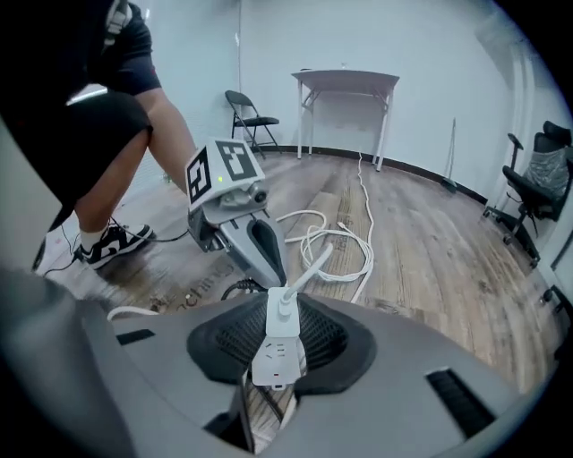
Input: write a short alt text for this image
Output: gripper view of a power strip above a wood-look floor
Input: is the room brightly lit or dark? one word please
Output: bright
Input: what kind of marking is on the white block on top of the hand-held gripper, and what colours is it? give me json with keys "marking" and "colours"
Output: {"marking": "square fiducial tags", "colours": ["black", "white"]}
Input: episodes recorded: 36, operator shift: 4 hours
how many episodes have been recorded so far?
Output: 36 episodes
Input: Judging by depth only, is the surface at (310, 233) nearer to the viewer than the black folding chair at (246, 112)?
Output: yes
